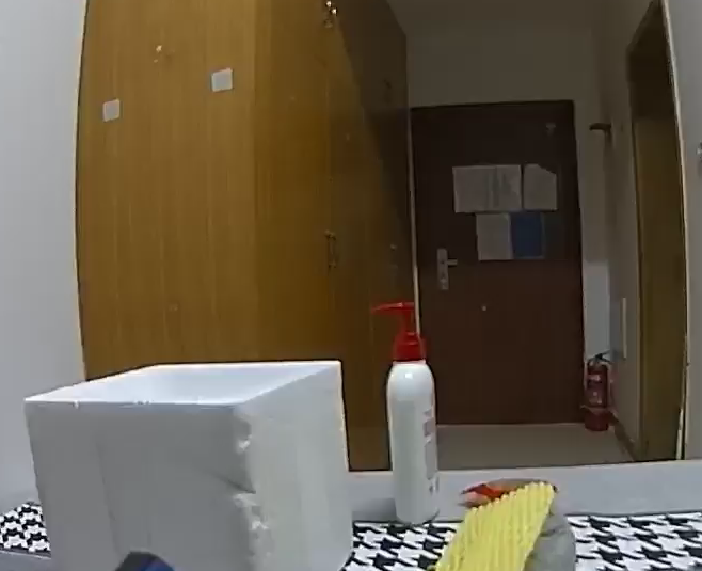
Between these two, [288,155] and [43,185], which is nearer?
[43,185]

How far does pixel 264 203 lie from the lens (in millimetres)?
1755

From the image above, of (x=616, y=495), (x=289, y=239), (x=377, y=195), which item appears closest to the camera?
(x=616, y=495)

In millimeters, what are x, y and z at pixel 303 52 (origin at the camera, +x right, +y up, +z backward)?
(-173, 770, -2073)

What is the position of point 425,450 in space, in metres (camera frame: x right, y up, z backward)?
(0.064, -0.146, -0.563)

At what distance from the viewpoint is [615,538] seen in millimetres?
480

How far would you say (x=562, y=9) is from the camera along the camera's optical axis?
359.5 centimetres

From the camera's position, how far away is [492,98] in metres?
4.03

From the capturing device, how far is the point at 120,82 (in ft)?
5.86

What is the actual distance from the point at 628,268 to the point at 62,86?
2.70 meters

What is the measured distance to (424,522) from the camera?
561 millimetres

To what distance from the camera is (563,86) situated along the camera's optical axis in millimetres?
3907

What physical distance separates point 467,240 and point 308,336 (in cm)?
223.5

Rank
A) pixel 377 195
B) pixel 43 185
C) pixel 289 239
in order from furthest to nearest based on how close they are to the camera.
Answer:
pixel 377 195 > pixel 289 239 > pixel 43 185

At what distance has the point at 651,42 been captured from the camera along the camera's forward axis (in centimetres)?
242.0

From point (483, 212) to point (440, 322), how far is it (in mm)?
751

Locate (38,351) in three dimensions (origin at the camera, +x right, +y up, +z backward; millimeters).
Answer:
(-853, -153, -1628)

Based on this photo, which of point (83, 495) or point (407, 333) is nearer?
point (83, 495)

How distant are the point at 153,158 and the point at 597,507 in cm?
154.5

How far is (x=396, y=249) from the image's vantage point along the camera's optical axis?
3.60 m

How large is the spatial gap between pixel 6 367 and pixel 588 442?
2984 mm

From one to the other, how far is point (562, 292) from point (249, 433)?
12.549 feet

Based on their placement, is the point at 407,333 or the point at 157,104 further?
the point at 157,104
